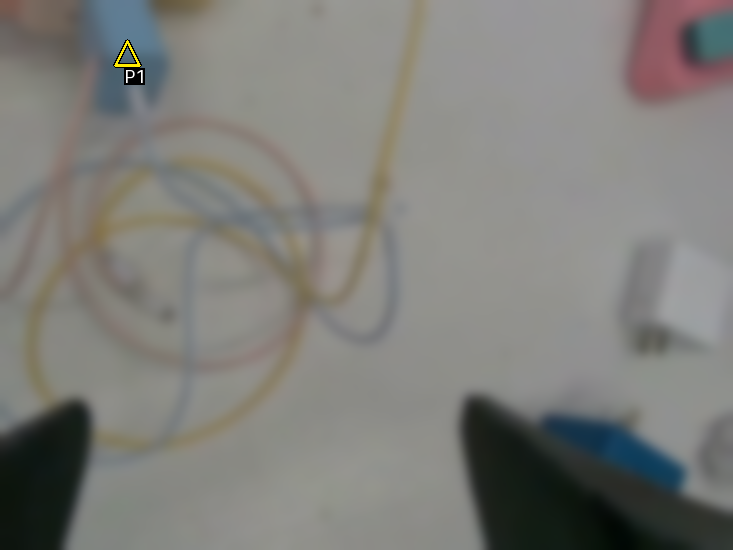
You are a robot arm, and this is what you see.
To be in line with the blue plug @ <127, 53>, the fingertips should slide 3 in to the left.
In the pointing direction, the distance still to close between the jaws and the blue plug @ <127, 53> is 7 in.
